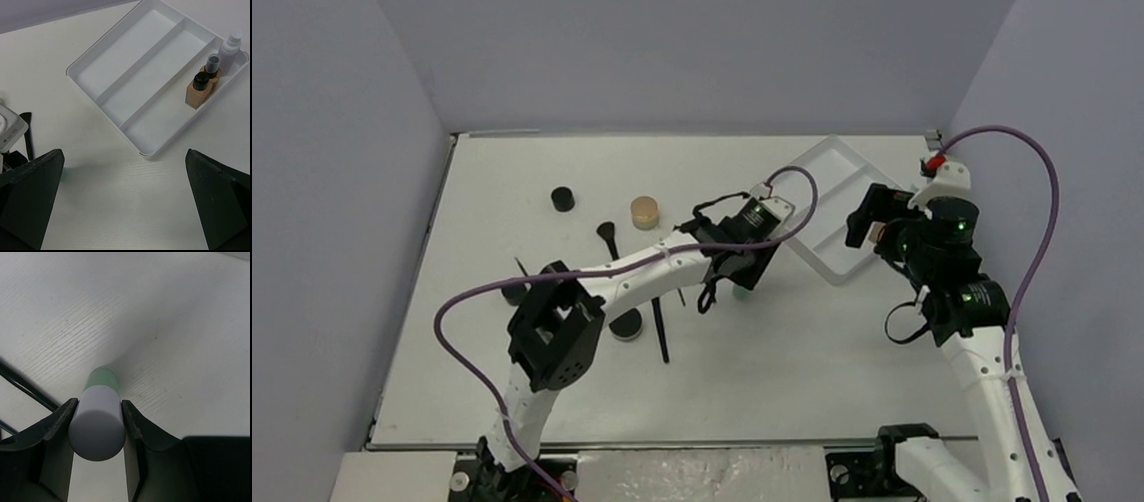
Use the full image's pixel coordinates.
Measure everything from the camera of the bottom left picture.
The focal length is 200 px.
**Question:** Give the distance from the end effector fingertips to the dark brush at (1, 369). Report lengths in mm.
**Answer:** 121

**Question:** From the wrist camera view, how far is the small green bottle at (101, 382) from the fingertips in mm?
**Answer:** 16

